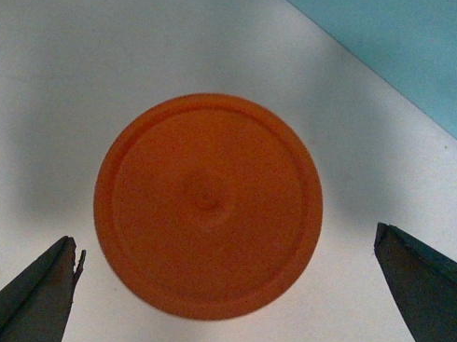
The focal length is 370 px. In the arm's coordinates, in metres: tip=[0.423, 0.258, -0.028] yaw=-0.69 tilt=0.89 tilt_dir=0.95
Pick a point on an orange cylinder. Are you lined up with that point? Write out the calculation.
Orange cylinder: pixel (209, 204)
Spot straight below the gripper: (209, 239)
Error right in the picture: about 0.000 m
Error up in the picture: about 0.003 m
Picture right, in the arm's axes = (cos(yaw), sin(yaw)) = (cos(-0.69), sin(-0.69)) = (0.771, -0.637)
Picture up, in the arm's axes = (-sin(yaw), cos(yaw)) = (0.637, 0.771)
Move = error right * picture right + error up * picture up = 0.000 * (0.771, -0.637) + 0.003 * (0.637, 0.771) = (0.002, 0.002) m
New position = tip + move = (0.423, 0.258) + (0.002, 0.002) = (0.425, 0.260) m
Distance to move = sqrt(0.002^2 + 0.002^2) = 0.003 m
Lined up (within 0.02 m)? 0.003 < 0.02, so yes
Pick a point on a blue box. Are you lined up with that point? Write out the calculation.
Blue box: pixel (385, 3)
Spot straight below the gripper: (209, 239)
Error right in the picture: about 0.062 m
Error up in the picture: about 0.082 m
Picture right, in the arm's axes = (cos(yaw), sin(yaw)) = (cos(-0.69), sin(-0.69)) = (0.771, -0.637)
Picture up, in the arm's axes = (-sin(yaw), cos(yaw)) = (0.637, 0.771)
Move = error right * picture right + error up * picture up = 0.062 * (0.771, -0.637) + 0.082 * (0.637, 0.771) = (0.100, 0.024) m
New position = tip + move = (0.423, 0.258) + (0.100, 0.024) = (0.523, 0.282) m
Distance to move = sqrt(0.100^2 + 0.024^2) = 0.103 m
Lined up (within 0.02 m)? 0.103 >= 0.02, so no
